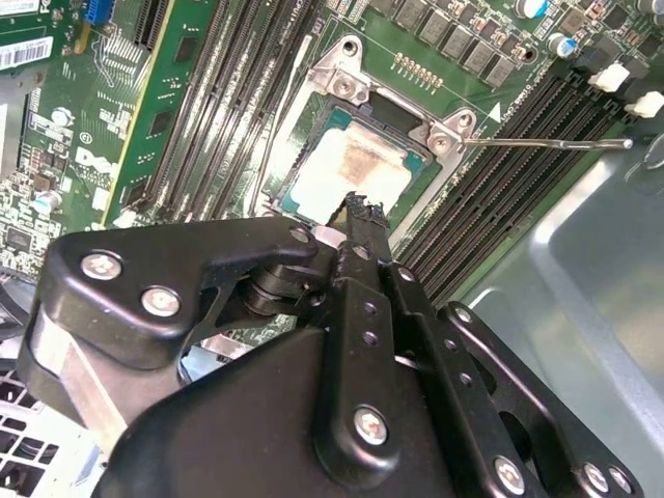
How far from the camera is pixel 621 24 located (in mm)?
151

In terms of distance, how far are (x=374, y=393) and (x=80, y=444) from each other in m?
0.246

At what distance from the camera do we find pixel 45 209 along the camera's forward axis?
0.620 feet

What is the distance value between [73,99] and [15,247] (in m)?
0.095

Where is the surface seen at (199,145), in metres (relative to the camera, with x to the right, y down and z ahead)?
(-0.056, -0.044, 0.178)

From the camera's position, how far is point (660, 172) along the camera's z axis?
158mm

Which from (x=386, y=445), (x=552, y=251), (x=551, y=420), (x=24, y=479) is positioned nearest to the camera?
(x=386, y=445)

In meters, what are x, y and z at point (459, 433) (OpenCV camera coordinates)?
(0.022, 0.032, 0.071)

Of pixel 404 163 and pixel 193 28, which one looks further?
pixel 404 163

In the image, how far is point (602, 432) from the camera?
13.4 cm

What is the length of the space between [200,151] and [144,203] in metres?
0.036

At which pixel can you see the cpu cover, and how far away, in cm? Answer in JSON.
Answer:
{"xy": [399, 113], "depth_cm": 17.0}

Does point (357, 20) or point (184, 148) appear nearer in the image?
point (357, 20)

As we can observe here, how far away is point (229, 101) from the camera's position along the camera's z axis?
0.549 ft

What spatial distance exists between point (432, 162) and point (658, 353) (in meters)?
0.106

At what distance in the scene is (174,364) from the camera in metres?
0.070

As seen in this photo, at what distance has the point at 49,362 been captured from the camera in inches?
2.76

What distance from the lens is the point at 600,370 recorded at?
5.65 inches
